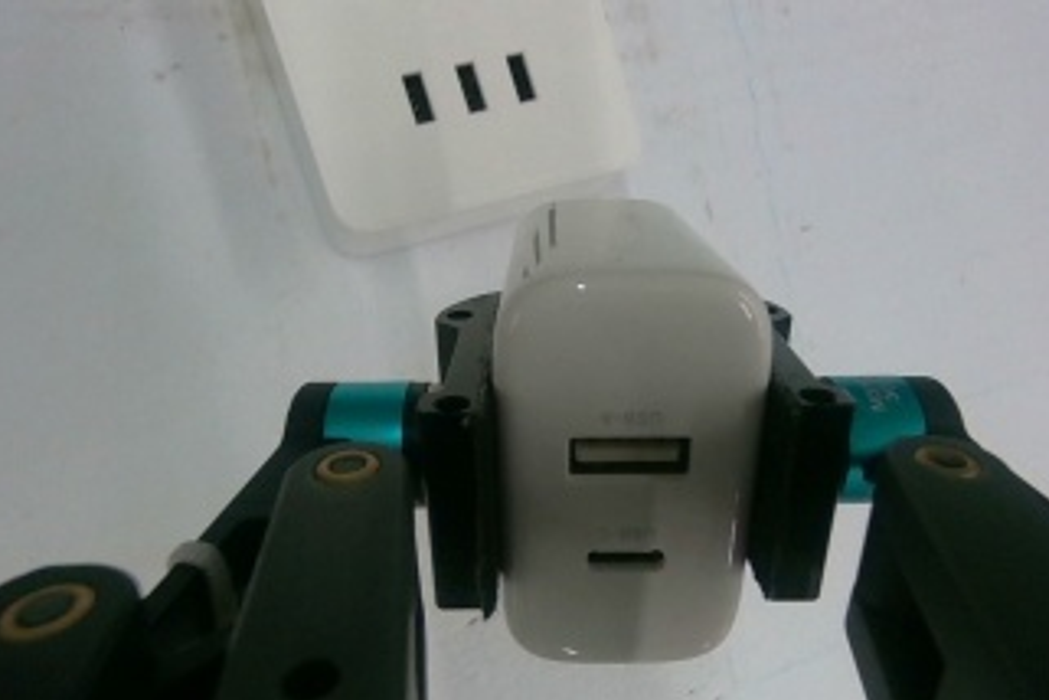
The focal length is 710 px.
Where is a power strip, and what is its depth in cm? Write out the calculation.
Position in the image: (459, 96)
Edge pixels: (300, 130), (612, 44)
Size in the image = sqrt((612 - 300)^2 + (130 - 44)^2) = 324 px
True size ≈ 8.6 cm
Depth = focal length * true size / size in the image = 710 * 8.6 / 324 = 18.8 cm
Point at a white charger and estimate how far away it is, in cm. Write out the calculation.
Position in the image: (632, 322)
Edge pixels: (501, 430), (759, 430)
Size in the image = 759 - 501 = 258 px
True size ≈ 3.2 cm
Depth = focal length * true size / size in the image = 710 * 3.2 / 258 = 8.8 cm
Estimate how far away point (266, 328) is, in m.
0.192
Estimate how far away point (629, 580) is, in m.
0.096
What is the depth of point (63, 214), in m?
0.176
